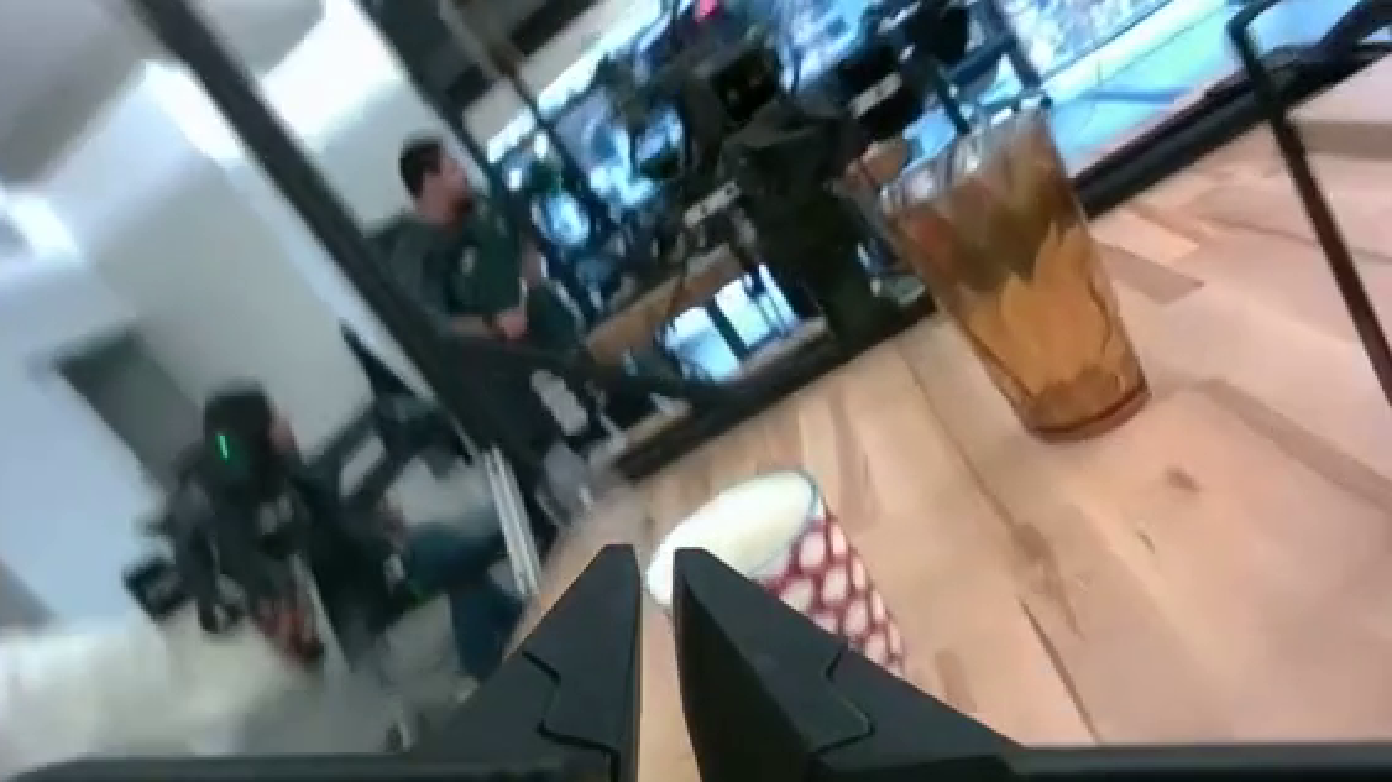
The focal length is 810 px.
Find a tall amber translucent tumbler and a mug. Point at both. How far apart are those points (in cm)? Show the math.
Tall amber translucent tumbler: pixel (982, 214), depth: about 37.5 cm
Mug: pixel (794, 558), depth: about 30.0 cm
Gap in the image plane: about 18.4 cm
Depth gap = 37.5 - 30.0 = 7.5 cm
Total distance = sqrt(gap in the image plane^2 + depth gap^2) = sqrt(18.4^2 + 7.5^2) = 19.9 cm
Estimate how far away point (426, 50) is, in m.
4.595
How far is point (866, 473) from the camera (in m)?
0.538
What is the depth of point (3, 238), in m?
4.196
